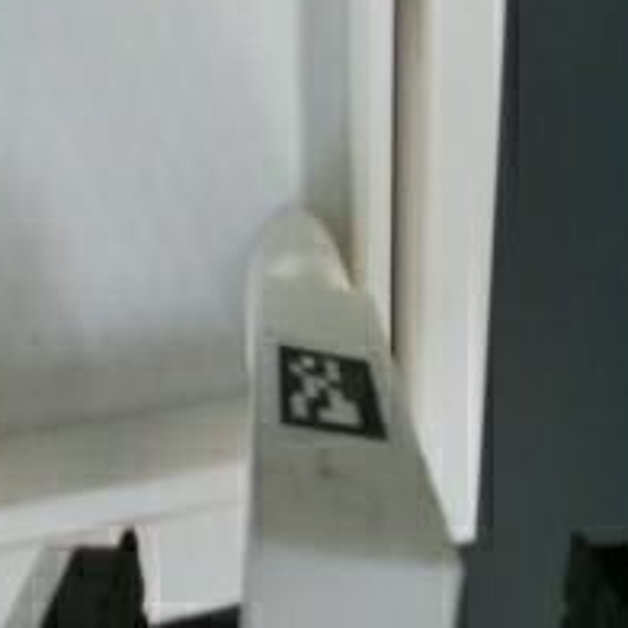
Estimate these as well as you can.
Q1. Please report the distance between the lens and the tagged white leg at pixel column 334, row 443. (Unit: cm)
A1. 9cm

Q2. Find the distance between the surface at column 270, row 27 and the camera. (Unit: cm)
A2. 15cm

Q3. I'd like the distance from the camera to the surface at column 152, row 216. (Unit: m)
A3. 0.16m

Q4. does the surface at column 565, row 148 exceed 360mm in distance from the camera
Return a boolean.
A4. false

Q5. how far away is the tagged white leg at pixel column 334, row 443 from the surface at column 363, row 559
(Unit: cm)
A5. 2cm

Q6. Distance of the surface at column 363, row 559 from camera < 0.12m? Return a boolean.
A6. true

